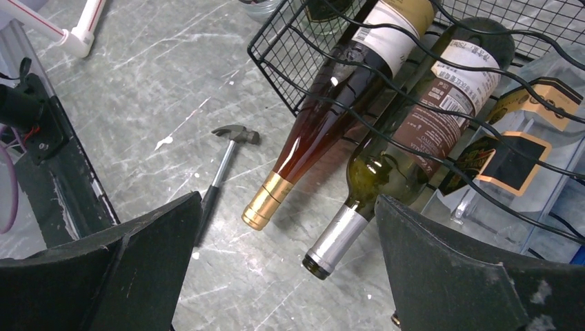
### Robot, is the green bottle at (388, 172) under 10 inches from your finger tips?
yes

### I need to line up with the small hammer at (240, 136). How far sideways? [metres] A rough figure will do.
0.07 metres left, roughly.

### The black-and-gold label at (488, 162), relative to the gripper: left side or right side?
Pretty sure it's right.

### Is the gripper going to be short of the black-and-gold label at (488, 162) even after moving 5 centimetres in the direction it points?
yes

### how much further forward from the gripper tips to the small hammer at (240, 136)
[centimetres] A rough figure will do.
About 20 centimetres.

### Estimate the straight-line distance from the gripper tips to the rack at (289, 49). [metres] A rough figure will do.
0.33 metres away.

